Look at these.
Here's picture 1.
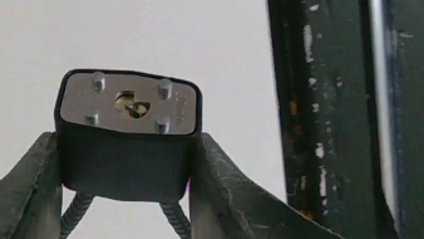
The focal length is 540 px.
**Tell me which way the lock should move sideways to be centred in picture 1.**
right

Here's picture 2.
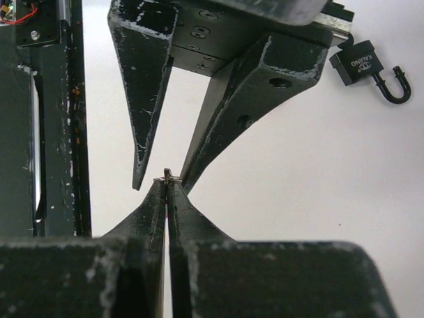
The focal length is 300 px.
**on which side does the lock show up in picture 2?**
right

